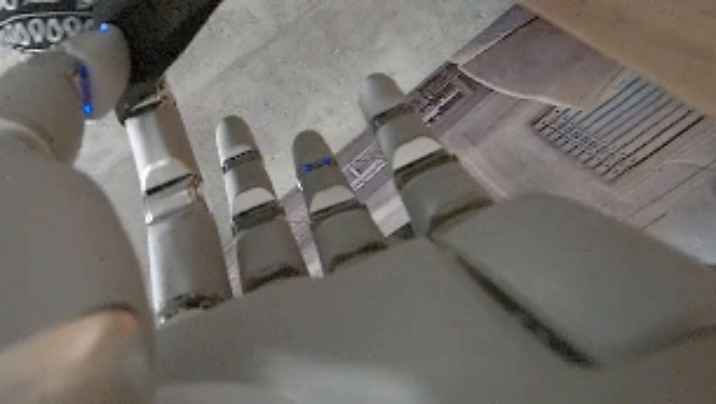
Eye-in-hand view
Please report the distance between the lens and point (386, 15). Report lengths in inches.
35.8
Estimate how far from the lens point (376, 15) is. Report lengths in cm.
90.5
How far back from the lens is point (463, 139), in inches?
31.0
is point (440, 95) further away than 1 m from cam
no
